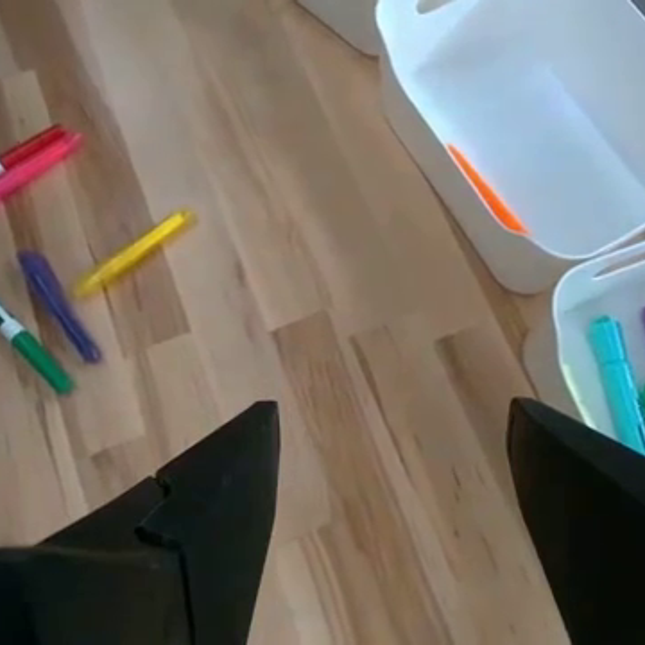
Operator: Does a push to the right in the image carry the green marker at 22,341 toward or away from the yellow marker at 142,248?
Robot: Toward.
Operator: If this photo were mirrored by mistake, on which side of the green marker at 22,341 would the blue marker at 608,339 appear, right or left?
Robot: Left.
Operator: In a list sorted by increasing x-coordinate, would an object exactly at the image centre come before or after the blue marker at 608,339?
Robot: Before.
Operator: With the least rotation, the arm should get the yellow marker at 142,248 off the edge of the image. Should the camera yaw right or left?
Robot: Right.
